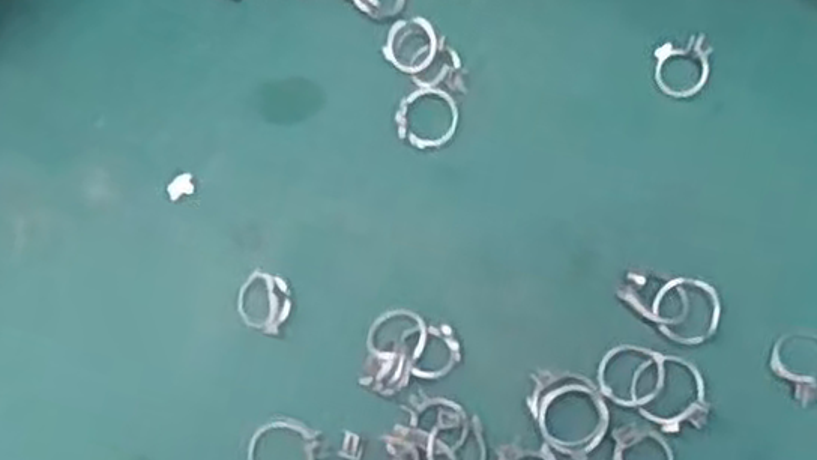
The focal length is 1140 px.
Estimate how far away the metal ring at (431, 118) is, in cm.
37.9
